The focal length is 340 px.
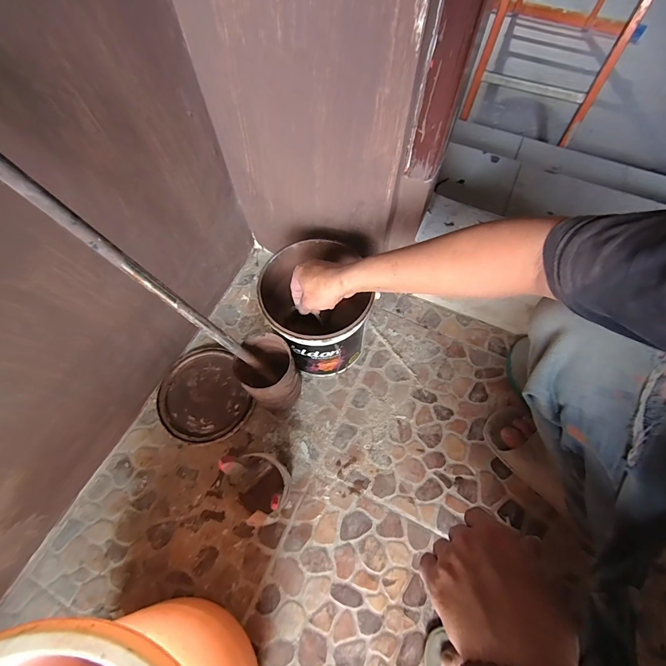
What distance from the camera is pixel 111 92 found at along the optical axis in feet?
1.208

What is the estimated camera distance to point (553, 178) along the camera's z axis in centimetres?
80.4

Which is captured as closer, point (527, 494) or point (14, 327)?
point (14, 327)

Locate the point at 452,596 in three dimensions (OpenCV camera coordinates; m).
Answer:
(0.080, 0.175, 0.225)

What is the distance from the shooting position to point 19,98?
300mm

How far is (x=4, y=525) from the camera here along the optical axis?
1.552 feet

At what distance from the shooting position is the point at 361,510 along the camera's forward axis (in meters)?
0.548

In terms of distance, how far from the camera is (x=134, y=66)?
380 millimetres

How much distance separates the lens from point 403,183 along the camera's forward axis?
0.498 metres

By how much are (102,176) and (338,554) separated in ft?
2.012

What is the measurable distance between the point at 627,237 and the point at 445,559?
267 millimetres

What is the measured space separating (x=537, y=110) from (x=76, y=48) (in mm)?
1591

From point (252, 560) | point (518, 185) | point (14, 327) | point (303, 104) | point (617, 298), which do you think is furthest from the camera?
point (518, 185)

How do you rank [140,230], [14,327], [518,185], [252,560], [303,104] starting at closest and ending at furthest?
[14,327], [303,104], [140,230], [252,560], [518,185]

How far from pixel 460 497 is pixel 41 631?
1.738 ft

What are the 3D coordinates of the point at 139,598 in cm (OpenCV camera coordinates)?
(-28.5, 39.0, 49.5)

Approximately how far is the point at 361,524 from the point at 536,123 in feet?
5.203

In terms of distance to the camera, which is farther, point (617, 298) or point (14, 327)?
point (14, 327)

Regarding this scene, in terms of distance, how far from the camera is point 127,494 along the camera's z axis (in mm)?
569

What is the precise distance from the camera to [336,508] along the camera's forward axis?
0.550 m

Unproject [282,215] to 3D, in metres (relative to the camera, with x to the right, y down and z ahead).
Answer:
(-0.095, -0.220, 0.628)

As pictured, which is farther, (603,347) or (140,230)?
(140,230)

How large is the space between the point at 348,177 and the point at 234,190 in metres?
0.250
